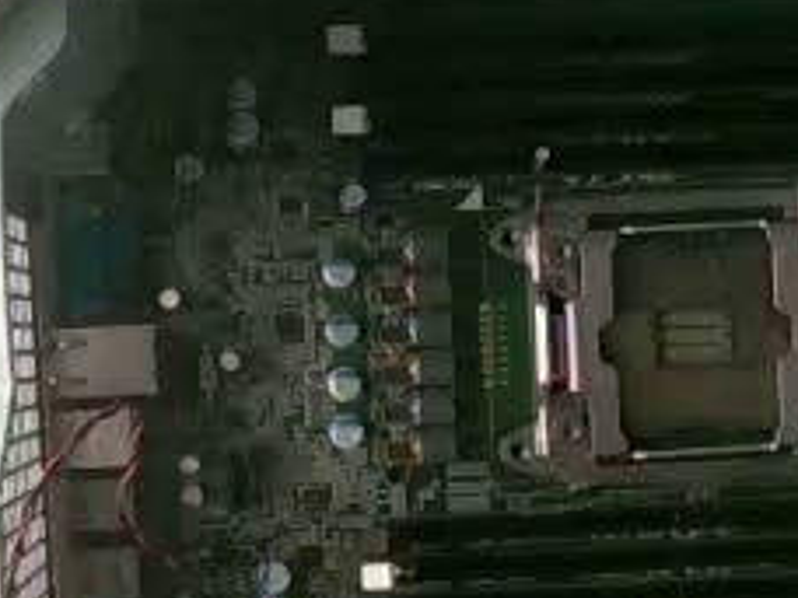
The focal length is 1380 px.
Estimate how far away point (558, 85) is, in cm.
35.7
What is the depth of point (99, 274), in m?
0.347
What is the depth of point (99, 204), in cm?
35.1
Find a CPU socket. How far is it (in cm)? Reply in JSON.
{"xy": [698, 333], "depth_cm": 36.0}
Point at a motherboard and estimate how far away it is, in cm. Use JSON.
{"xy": [652, 477], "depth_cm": 35.9}
